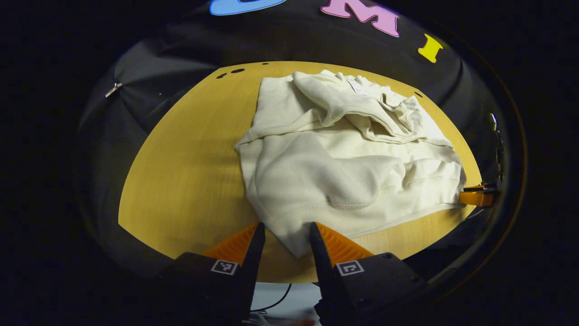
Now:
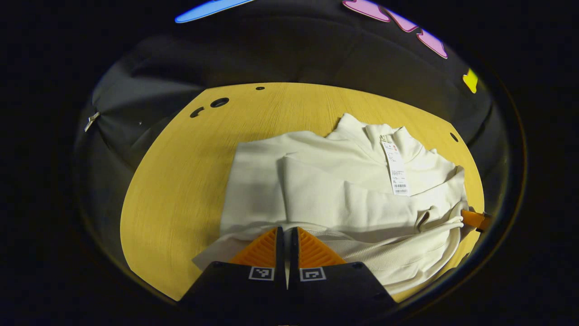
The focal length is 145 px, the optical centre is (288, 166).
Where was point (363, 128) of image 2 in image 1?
[335, 76]
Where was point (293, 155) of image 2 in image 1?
[296, 81]
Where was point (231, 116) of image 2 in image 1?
[251, 75]
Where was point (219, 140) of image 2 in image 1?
[247, 83]
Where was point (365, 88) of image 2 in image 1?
[338, 62]
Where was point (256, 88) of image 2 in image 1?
[262, 63]
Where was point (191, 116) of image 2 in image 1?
[217, 78]
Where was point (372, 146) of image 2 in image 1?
[341, 82]
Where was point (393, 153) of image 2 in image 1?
[355, 85]
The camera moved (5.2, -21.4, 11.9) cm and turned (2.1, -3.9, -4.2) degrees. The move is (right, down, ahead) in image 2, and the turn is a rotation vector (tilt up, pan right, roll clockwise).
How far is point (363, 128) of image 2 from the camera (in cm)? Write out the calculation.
Match in image 1: (335, 76)
Lens distortion: too large to triangulate
Estimated depth: about 23.7 cm
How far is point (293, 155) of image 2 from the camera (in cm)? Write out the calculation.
Match in image 1: (296, 81)
Lens distortion: too large to triangulate
Estimated depth: about 19.9 cm
